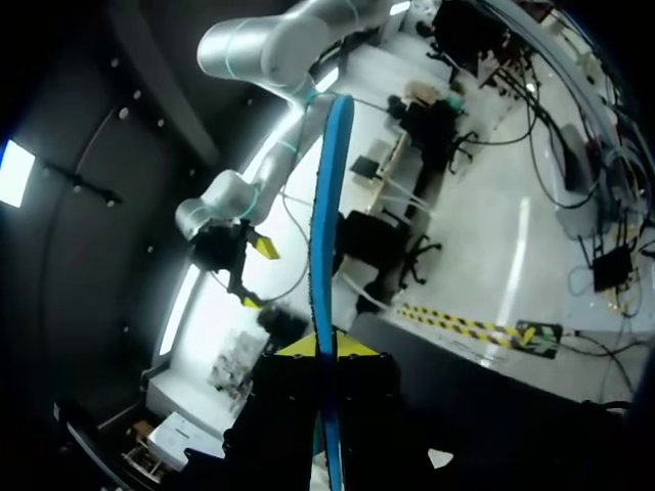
[INFO] real distance the surface at column 285, row 177 to the surface at column 307, row 294: 2.54 metres
[INFO] the surface at column 431, row 319 camera depth: 1.49 metres
[INFO] estimated depth of the surface at column 307, row 294: 2.97 metres
